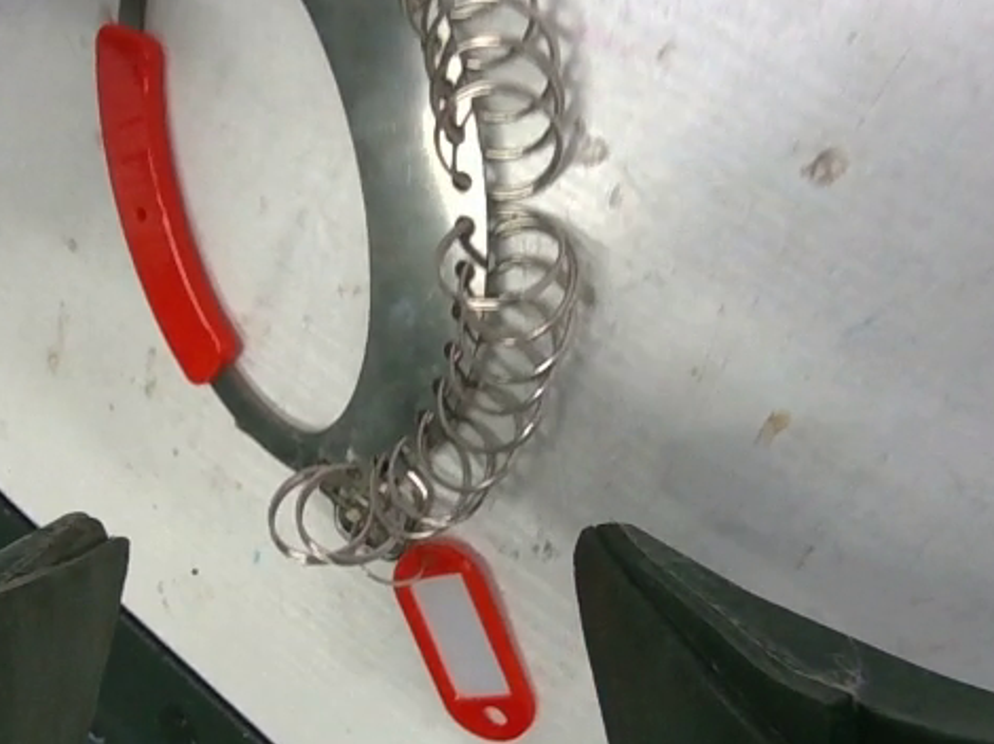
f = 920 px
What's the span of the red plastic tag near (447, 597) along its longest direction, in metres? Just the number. 0.050
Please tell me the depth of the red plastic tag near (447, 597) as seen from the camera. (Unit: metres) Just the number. 0.202
